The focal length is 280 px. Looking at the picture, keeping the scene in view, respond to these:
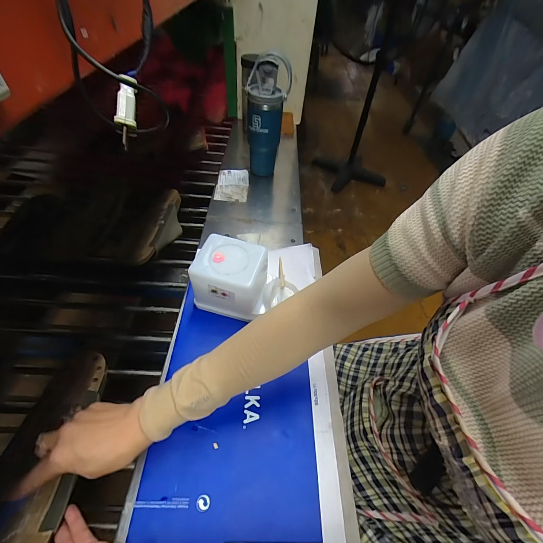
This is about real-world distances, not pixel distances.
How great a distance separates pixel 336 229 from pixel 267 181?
113.1 cm

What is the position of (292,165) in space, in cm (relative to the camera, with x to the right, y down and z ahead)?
(7.2, -35.4, 92.5)

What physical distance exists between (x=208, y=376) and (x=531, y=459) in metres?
0.27

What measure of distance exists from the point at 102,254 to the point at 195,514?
1.797 feet

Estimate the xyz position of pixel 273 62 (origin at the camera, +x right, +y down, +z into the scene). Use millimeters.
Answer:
(5, -496, 654)

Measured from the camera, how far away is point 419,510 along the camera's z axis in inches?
12.61

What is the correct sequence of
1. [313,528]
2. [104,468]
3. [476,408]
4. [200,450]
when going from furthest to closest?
1. [200,450]
2. [313,528]
3. [104,468]
4. [476,408]

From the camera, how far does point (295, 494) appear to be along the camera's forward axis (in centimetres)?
34.1

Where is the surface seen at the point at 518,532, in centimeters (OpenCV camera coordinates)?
(14.5, 15.4, 16.2)

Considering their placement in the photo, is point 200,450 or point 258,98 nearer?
point 200,450

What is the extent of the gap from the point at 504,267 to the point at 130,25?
37.3 centimetres

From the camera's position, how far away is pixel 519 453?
7.02 inches

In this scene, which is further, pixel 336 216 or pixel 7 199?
pixel 336 216

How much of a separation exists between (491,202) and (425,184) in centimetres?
258.7

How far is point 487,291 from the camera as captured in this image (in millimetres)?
207

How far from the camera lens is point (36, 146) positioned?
94.5 cm

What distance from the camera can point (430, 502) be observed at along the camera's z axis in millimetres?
308

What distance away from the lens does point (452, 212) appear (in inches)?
8.23

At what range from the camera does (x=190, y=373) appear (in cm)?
31.6

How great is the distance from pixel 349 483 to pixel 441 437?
0.20 m

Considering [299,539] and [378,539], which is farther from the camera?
[378,539]

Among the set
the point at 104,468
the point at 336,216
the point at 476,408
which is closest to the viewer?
the point at 476,408

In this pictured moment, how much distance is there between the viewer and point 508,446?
186mm
